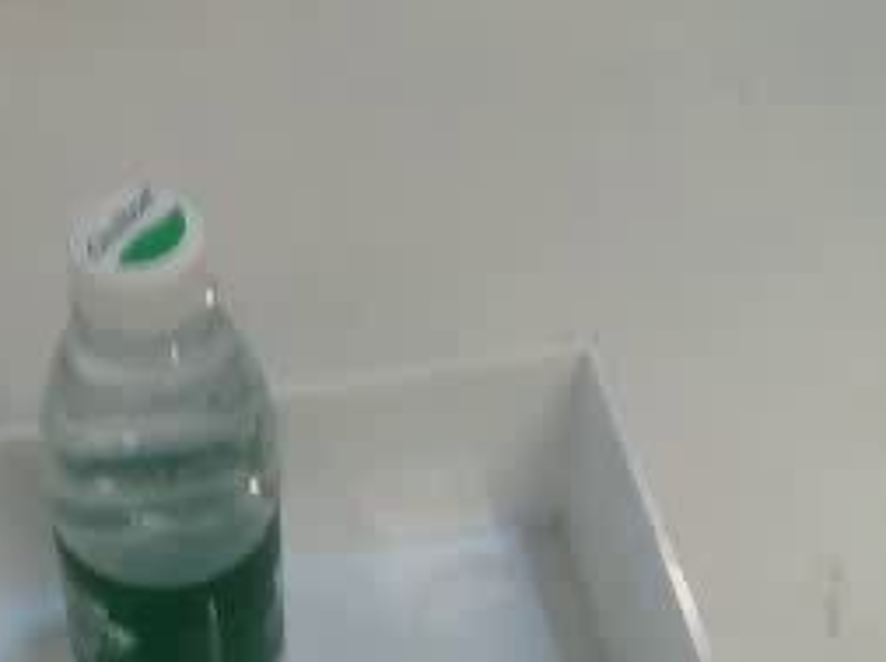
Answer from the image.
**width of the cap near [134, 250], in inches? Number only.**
1

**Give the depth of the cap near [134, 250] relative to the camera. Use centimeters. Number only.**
47

